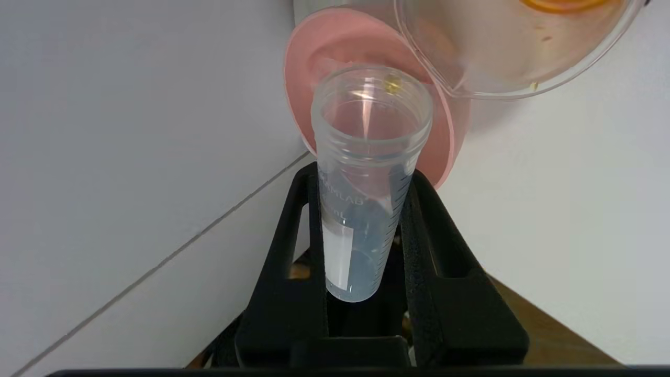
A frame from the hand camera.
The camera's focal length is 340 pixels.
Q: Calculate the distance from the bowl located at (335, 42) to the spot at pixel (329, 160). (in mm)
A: 192mm.
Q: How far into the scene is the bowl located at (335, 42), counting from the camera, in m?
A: 0.263m.
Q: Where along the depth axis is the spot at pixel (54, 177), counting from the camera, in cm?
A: 23.5cm.
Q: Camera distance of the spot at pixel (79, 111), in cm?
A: 22.5cm.
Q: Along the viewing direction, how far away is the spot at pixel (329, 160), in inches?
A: 4.0in.
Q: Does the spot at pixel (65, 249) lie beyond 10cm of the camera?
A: Yes.
